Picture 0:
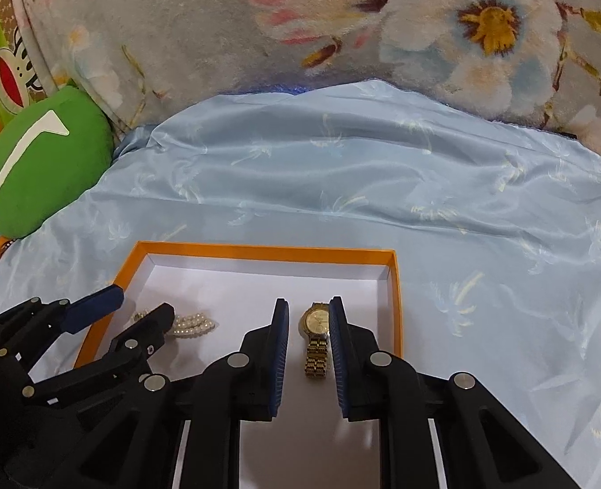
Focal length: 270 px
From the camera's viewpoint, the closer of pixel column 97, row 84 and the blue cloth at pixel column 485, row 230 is the blue cloth at pixel column 485, row 230.
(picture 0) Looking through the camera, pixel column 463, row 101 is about 24.9 centimetres away.
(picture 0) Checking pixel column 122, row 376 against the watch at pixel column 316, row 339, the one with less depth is pixel column 122, row 376.
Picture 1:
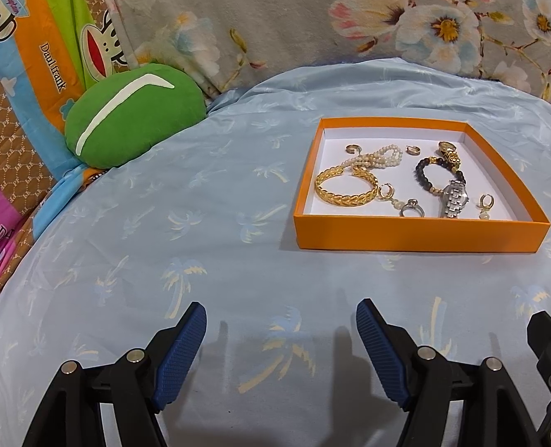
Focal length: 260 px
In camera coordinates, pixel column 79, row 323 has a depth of 17.0 centimetres.
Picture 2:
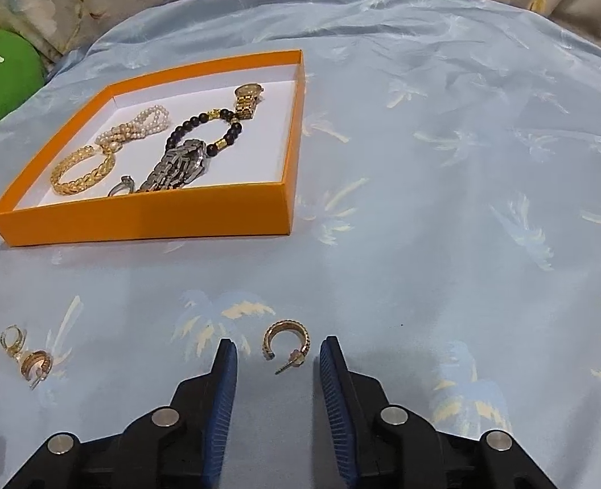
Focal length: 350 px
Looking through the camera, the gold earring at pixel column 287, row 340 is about 13.3 centimetres away.
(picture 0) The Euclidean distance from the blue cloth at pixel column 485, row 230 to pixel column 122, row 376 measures 25.8 centimetres.
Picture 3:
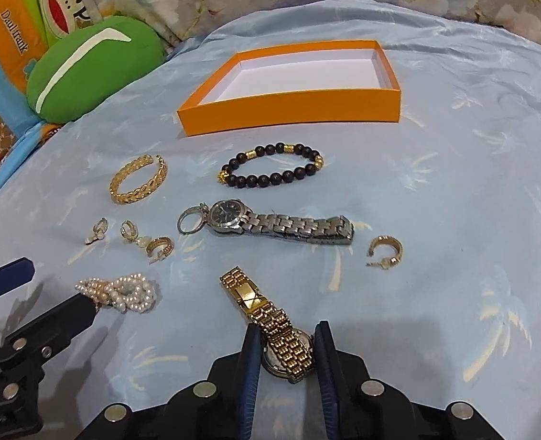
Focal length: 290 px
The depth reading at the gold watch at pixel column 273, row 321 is 12.2 centimetres.
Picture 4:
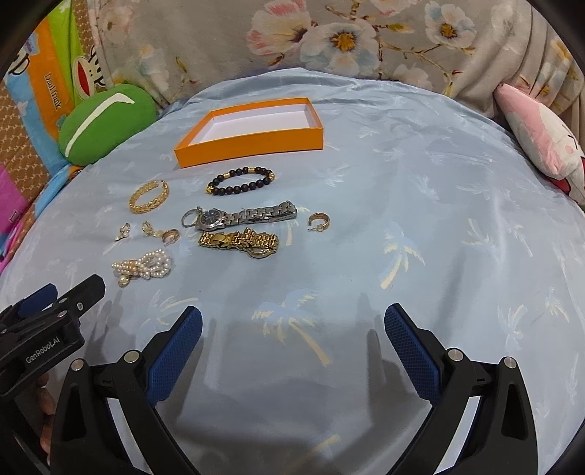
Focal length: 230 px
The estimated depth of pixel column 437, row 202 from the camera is 19.4 centimetres.
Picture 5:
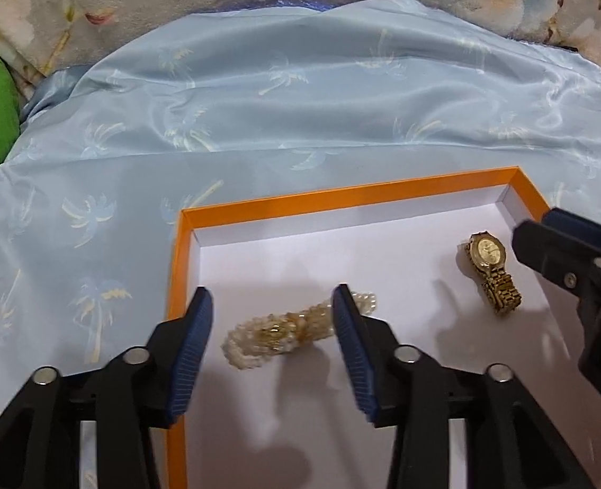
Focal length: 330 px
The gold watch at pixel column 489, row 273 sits 15.5 centimetres from the camera.
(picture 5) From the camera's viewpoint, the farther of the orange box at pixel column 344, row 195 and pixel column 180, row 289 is the orange box at pixel column 344, row 195.
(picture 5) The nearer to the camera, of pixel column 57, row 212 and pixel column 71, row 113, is pixel column 57, row 212.
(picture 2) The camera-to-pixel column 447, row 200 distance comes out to 17.6 centimetres.
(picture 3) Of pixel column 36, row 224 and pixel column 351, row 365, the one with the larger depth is pixel column 36, row 224.
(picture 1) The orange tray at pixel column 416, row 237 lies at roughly 15.2 centimetres from the camera.
